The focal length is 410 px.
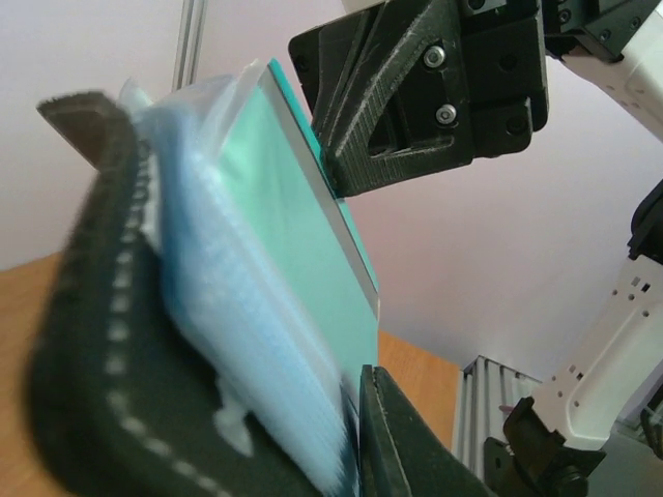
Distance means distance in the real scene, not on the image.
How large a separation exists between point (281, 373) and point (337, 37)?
0.429 feet

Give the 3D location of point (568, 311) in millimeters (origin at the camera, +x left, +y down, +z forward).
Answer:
(-416, 114, 697)

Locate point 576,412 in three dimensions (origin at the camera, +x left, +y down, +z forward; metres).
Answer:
(-0.242, 0.163, 0.392)

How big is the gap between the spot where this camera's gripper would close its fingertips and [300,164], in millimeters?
54

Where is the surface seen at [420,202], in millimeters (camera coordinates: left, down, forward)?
(-162, -76, 717)

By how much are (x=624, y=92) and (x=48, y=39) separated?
2.158 feet

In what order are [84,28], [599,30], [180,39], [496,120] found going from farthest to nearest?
[180,39], [84,28], [599,30], [496,120]

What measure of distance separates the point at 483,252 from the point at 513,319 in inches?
5.49

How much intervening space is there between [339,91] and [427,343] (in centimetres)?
73.5

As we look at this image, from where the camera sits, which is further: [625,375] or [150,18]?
[150,18]

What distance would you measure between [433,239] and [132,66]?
59.9 cm

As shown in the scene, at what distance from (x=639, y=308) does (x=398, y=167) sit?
0.35 m

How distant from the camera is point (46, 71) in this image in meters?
0.55

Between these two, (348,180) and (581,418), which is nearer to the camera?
(348,180)

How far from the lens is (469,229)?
0.70 m

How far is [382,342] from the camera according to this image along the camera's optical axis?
0.73m

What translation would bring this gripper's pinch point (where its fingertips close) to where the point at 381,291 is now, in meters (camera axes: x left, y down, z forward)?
(-0.103, 0.056, 0.695)

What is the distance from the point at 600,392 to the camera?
38.1 centimetres

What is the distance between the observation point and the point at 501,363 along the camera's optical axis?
76.5 cm

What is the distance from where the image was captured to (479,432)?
591mm

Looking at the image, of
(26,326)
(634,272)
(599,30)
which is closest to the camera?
(599,30)

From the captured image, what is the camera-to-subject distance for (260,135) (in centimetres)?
7.7

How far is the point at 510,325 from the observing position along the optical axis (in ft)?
2.42

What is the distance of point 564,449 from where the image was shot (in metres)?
0.40

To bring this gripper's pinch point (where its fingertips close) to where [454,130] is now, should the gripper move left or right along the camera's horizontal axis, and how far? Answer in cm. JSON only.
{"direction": "right", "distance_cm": 4.7}

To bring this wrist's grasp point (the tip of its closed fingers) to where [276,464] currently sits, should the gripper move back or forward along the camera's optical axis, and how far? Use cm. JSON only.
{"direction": "back", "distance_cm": 3.8}

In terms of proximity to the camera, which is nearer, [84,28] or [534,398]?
[534,398]
